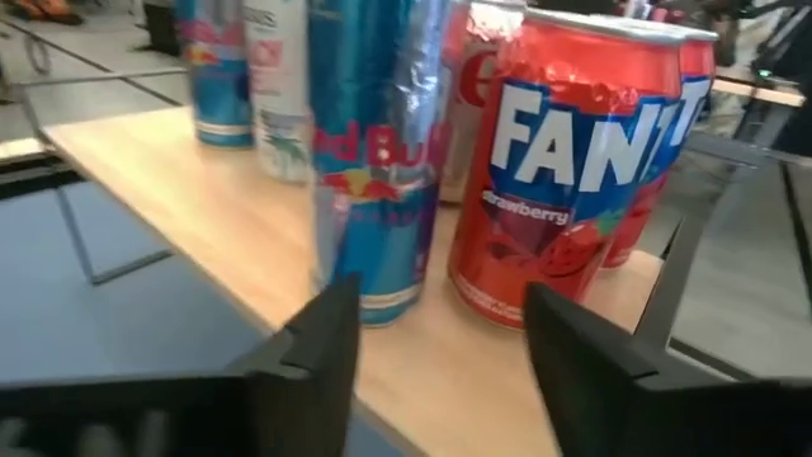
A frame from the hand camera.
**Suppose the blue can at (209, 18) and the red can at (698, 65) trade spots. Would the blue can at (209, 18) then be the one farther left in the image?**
No.

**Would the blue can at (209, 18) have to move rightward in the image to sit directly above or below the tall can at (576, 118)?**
Yes.

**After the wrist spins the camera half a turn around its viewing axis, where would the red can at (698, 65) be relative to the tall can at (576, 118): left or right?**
Left.

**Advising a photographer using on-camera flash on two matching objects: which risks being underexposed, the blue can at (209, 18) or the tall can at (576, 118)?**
The blue can.

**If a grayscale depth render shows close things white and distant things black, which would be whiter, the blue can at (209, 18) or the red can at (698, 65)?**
The red can.

